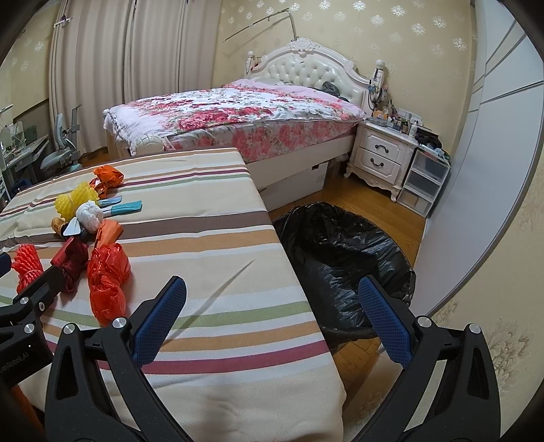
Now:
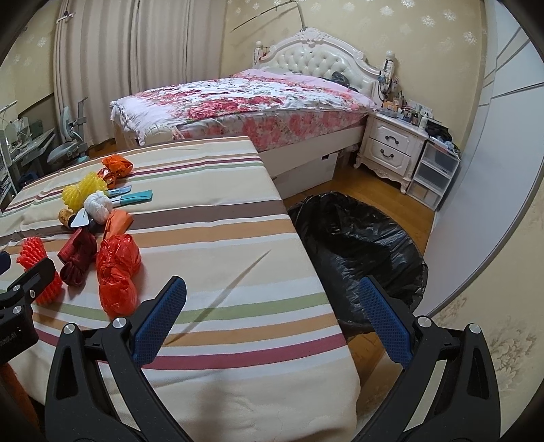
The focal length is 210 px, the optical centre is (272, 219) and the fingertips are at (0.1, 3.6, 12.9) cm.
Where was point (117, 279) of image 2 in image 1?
[106, 287]
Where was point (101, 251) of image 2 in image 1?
[92, 259]
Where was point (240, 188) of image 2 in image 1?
[226, 200]
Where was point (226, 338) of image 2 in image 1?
[211, 344]
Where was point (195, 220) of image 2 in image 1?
[182, 231]
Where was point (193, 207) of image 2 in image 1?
[180, 218]
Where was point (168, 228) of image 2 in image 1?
[157, 238]
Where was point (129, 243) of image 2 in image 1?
[119, 253]
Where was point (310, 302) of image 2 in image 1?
[293, 310]
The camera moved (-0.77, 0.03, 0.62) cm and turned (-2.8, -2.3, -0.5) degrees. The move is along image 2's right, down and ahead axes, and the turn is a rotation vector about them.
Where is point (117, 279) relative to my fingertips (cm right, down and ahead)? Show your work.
Match in image 1: (106, 287)
Lens distortion: too large to triangulate
Estimated depth ≈ 12.6 cm
Right of the camera ≈ -12.2 cm
Down from the camera ≈ 4.7 cm
From the fingertips = (right, down, depth) - fingertips = (-12.2, 4.7, 12.6) - (0.1, 3.6, 12.9) = (-12.3, 1.1, -0.3) cm
Is that point where the fingertips would close? no
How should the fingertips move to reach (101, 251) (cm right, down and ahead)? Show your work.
Match in image 1: (92, 259)
Lens distortion: too large to triangulate
Estimated depth ≈ 14.0 cm
Right of the camera ≈ -15.3 cm
Down from the camera ≈ 2.9 cm
From the fingertips = (right, down, depth) - fingertips = (-15.3, 2.9, 14.0) - (0.1, 3.6, 12.9) = (-15.4, -0.7, 1.1) cm
Is that point where the fingertips would close? no
